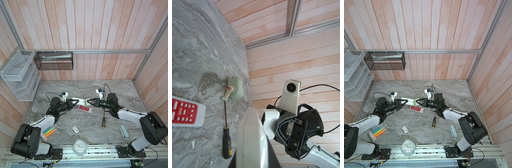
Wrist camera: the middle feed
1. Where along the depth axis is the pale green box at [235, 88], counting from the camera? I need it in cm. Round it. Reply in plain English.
The depth of the pale green box at [235, 88] is 39 centimeters.
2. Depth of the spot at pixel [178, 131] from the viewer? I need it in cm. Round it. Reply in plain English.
Relative to the camera, the spot at pixel [178, 131] sits at a depth of 19 centimeters.
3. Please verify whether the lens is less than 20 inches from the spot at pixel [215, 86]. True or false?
true
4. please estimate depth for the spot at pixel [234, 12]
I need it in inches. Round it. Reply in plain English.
Seen from the camera, the spot at pixel [234, 12] lies at a depth of 20 inches.
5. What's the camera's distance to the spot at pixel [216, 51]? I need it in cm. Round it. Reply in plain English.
The spot at pixel [216, 51] is at a depth of 37 centimeters.
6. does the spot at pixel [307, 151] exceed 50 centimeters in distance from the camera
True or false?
false
